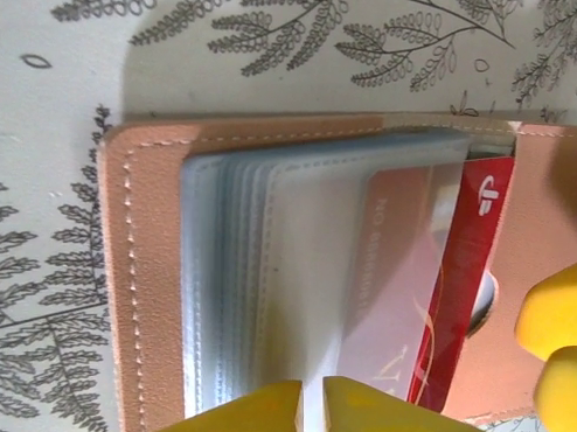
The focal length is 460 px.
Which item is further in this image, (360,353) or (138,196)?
(360,353)

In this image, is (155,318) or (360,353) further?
(360,353)

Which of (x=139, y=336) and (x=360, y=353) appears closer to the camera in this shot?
(x=139, y=336)

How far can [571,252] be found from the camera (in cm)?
14.1

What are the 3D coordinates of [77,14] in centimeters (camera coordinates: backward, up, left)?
(-6.3, 2.7, 2.9)

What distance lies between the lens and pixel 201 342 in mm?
84

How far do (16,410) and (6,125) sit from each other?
48 mm

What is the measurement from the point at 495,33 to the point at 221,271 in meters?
0.09

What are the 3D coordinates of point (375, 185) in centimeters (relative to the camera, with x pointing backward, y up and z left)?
(-8.8, 0.6, -1.7)

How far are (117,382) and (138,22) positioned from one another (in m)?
0.06

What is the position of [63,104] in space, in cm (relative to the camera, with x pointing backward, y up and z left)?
(-6.6, 1.6, 3.2)

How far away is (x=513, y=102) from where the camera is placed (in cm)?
13.2

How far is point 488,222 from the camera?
0.381ft

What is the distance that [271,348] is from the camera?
0.280 ft

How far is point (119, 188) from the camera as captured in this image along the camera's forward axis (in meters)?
0.07

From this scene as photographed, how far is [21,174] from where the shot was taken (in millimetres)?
66

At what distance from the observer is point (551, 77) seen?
0.457 ft

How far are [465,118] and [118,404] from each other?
0.10m

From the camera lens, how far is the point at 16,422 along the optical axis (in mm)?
77
